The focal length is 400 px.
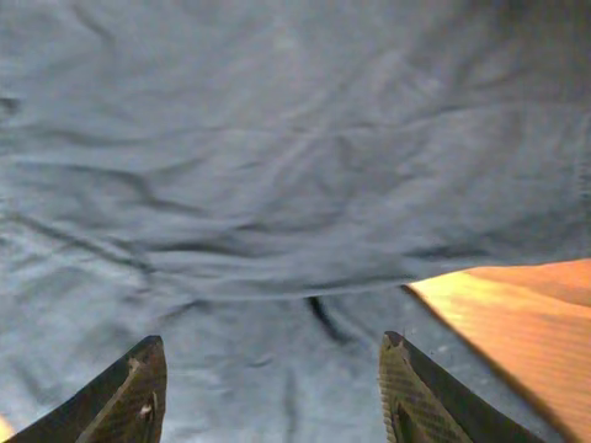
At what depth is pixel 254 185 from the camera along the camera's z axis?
281mm

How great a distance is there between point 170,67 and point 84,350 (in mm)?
254

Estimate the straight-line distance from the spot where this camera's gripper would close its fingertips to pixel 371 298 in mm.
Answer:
187

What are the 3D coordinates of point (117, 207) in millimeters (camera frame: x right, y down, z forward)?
(-143, -11, 313)

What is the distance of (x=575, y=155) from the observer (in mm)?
232

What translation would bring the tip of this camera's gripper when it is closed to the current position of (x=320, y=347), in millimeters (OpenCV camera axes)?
(24, 55, 192)

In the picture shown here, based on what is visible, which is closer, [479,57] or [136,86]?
[479,57]

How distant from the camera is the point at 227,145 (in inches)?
11.11

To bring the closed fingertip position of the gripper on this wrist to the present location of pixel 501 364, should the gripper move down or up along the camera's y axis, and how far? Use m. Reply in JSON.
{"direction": "down", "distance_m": 0.055}

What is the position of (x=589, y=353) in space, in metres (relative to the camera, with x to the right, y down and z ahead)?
(0.172, 0.078, 0.245)

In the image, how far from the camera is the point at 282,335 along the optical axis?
11.51 inches

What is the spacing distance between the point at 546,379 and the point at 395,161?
161 mm

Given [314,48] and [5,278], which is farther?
[5,278]

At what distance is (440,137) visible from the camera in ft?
0.81

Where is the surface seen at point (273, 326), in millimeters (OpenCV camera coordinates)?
(-16, 77, 293)

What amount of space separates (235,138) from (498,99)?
0.17m

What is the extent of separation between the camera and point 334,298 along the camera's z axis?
0.28 m

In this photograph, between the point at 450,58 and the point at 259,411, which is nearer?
the point at 450,58

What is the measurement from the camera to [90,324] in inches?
13.27

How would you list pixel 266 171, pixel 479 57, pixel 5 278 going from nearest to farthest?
pixel 479 57 < pixel 266 171 < pixel 5 278

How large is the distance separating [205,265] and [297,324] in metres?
0.08

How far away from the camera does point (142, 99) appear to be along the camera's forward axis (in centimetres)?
29.4

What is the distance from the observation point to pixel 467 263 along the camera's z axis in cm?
25.4

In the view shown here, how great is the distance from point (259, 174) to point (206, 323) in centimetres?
12.4

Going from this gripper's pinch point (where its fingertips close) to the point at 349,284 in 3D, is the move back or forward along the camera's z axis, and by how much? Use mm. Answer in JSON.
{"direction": "forward", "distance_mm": 180}

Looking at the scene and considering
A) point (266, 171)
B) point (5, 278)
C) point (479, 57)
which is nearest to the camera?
point (479, 57)

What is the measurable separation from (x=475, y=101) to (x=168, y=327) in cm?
27.2
